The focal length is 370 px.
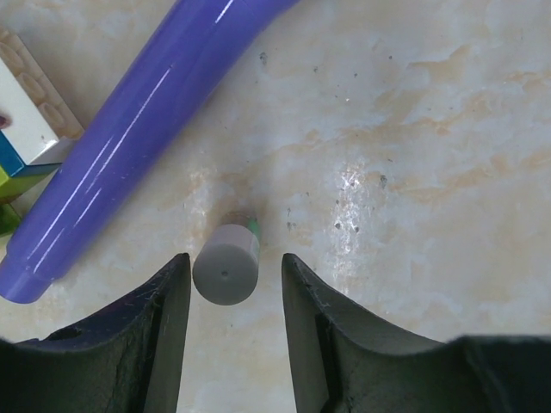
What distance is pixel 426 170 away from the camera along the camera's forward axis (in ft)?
0.630

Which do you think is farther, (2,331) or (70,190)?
(2,331)

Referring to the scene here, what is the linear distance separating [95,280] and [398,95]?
0.600 ft

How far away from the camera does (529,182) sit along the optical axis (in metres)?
0.195

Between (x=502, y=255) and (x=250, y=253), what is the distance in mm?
145

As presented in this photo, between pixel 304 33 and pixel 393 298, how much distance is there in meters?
0.142

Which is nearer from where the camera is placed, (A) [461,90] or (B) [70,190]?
(B) [70,190]

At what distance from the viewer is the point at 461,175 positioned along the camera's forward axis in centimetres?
19.3

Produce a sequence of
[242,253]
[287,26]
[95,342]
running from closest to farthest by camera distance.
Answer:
[95,342] < [242,253] < [287,26]

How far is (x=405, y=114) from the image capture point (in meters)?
0.187

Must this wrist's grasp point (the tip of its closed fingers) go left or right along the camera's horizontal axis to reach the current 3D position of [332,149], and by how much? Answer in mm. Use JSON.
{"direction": "right", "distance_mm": 44}

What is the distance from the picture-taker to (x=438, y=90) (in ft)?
0.611

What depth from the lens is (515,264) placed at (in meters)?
0.202

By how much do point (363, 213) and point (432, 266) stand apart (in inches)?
1.82

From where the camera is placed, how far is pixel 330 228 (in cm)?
19.4

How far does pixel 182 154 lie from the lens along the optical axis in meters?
0.185

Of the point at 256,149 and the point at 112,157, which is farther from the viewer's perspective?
the point at 256,149

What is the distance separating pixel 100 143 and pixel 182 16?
0.061 metres

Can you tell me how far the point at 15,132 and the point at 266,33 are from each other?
0.397 feet

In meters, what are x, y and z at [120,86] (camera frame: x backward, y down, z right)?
(-0.151, -0.050, -0.065)

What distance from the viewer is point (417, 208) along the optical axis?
19.5cm

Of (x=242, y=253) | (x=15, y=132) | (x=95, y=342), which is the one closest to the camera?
(x=95, y=342)

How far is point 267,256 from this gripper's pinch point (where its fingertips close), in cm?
4.9

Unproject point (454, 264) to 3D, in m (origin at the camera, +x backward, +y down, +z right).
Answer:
(-0.200, 0.030, 0.092)

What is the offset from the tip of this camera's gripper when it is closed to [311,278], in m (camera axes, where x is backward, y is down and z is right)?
(0.033, 0.000, 0.026)

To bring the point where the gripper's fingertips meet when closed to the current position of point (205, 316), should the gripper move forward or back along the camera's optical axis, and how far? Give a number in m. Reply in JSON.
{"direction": "forward", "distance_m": 0.051}

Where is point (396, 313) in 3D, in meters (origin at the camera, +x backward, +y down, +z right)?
(-0.203, 0.057, 0.064)
